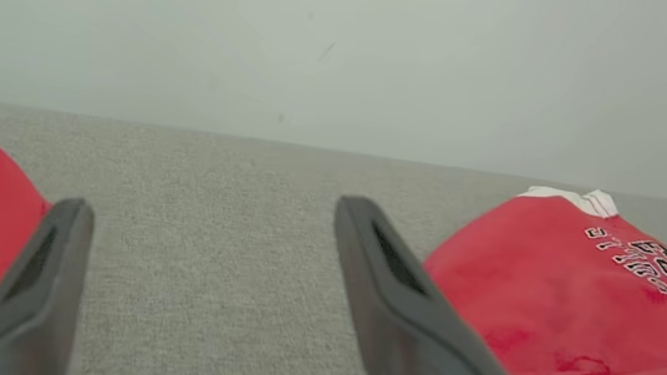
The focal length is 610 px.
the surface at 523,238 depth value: 36 cm
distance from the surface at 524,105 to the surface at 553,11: 12 cm
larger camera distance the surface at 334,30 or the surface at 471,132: The surface at 471,132
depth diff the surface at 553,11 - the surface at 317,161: 33 cm
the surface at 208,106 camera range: 65 cm
